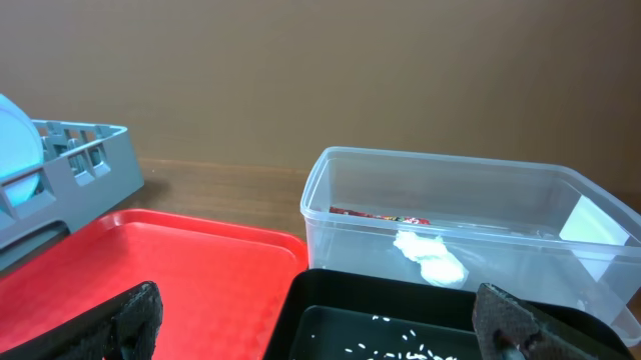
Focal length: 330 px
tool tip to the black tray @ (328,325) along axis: 15 cm
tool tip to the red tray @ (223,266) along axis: 23 cm
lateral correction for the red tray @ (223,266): Left
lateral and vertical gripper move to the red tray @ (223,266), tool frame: 11 cm left / 18 cm down
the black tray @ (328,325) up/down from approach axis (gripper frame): 18 cm down
